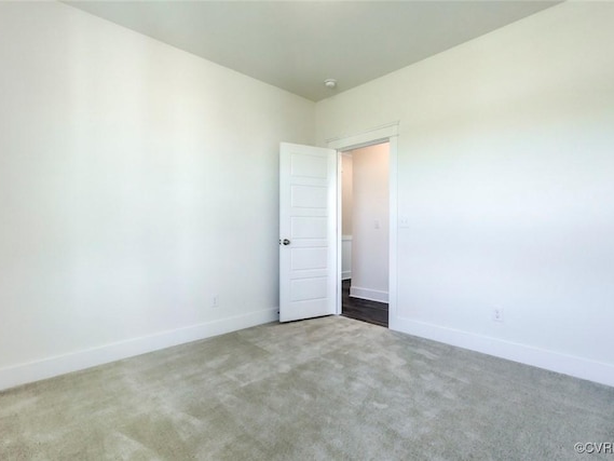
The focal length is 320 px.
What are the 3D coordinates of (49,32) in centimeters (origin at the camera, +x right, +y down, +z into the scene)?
(-191, -146, 230)

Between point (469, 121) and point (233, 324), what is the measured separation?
3051 mm

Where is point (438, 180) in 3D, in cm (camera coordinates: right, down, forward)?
(128, -48, 315)

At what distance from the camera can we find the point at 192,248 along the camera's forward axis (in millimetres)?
3101

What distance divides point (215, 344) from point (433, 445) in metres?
2.01

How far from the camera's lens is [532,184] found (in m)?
2.60

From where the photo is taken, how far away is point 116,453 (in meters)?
1.52

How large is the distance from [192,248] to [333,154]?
6.91 ft

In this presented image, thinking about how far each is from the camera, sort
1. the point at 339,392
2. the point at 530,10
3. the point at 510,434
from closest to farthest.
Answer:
the point at 510,434, the point at 339,392, the point at 530,10

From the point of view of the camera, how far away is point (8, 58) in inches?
84.2

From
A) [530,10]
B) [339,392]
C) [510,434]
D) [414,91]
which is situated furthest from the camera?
[414,91]

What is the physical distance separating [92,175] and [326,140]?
2.71 meters

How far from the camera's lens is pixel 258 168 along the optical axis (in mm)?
3666

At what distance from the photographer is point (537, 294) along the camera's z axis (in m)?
2.58

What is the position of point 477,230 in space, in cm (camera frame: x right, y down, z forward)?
(152, 0, 290)

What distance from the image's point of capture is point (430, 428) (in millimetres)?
1758

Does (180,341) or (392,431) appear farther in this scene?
(180,341)

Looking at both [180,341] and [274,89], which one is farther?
[274,89]

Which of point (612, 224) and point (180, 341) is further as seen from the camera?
point (180, 341)

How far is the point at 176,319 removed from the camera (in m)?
2.99

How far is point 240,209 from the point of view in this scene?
348 cm

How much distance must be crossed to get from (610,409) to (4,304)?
3.96m

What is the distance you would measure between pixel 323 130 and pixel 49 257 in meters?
3.26
